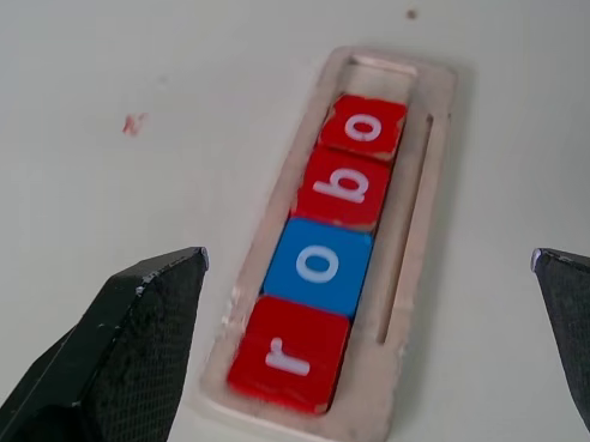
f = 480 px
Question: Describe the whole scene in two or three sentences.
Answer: A pale wooden tray lies at an angle on a white surface, with a row of red and blue tiles in it. The tiles carry white letters that spell "robo". Dark gripper fingers show at the left and right edges of the view.

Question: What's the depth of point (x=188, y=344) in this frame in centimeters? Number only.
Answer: 9.2

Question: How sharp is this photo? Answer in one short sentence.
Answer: The photo is somewhat soft and blurry, though the letters can still be read.

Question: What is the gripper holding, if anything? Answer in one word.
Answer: Nothing

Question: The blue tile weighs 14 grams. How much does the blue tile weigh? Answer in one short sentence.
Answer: The blue tile weighs 14 grams.

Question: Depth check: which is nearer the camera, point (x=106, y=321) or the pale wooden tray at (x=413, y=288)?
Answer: point (x=106, y=321)

